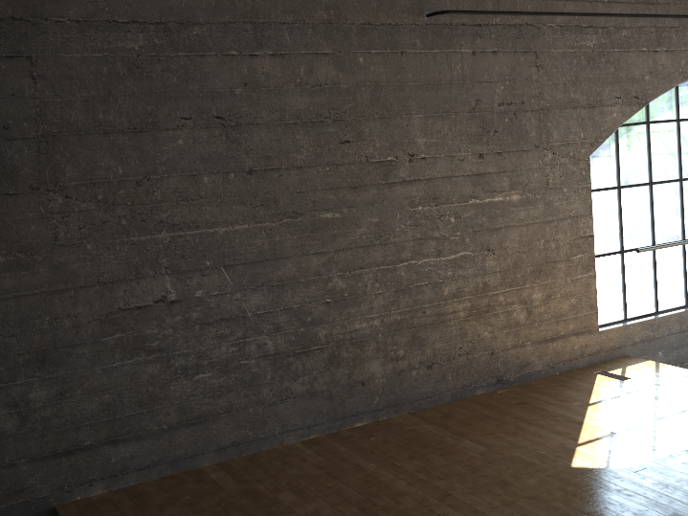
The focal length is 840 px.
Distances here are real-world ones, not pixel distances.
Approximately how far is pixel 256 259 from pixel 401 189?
0.96m

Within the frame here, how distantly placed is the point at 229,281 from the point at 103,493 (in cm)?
116

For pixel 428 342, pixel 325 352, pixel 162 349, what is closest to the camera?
pixel 162 349

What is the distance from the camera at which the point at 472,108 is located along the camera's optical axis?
4996 mm

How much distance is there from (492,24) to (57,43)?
254 centimetres

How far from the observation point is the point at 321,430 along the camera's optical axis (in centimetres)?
468

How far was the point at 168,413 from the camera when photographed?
425 cm

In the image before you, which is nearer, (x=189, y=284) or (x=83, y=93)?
(x=83, y=93)

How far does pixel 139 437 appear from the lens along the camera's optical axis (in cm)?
419

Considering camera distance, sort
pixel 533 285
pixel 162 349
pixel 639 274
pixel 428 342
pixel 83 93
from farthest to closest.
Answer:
1. pixel 639 274
2. pixel 533 285
3. pixel 428 342
4. pixel 162 349
5. pixel 83 93

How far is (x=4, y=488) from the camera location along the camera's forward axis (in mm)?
3912

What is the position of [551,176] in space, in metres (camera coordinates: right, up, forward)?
(1.32, 0.52, 5.34)

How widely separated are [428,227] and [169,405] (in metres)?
1.75

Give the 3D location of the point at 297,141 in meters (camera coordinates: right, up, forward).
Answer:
(-0.25, 0.62, 4.46)

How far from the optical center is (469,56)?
4953 mm

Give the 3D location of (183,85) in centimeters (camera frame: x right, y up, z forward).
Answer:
(-79, 85, 414)

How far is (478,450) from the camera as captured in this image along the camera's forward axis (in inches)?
169

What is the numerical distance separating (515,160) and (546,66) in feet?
2.13

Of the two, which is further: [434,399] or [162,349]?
[434,399]

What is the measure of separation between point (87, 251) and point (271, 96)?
121 centimetres

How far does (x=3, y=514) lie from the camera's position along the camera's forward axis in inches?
154

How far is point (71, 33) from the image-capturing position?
3861 millimetres

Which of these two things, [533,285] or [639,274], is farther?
[639,274]
